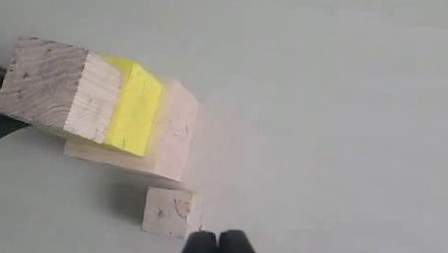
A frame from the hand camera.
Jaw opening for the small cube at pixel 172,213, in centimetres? 5.1 cm
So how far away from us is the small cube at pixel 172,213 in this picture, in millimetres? 408 mm
